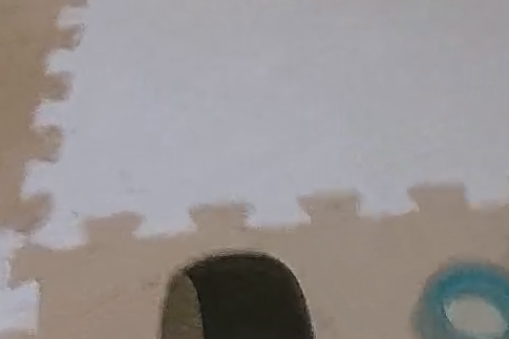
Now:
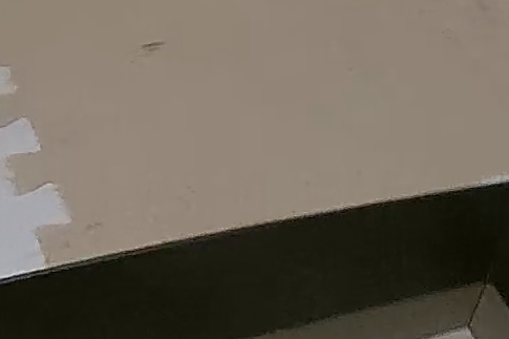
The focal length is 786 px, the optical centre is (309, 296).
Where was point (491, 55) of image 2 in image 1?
out of view
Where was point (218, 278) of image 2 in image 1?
out of view
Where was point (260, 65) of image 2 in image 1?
out of view
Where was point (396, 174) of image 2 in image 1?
out of view
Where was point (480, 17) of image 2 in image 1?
out of view
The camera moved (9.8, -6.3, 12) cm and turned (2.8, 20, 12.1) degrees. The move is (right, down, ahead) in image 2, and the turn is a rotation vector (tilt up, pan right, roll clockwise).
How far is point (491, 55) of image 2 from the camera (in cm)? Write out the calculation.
Match in image 1: out of view, so can't triangulate
Estimated depth ≈ 41.0 cm
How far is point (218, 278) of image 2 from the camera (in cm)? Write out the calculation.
Match in image 1: out of view, so can't triangulate
Estimated depth ≈ 20.4 cm
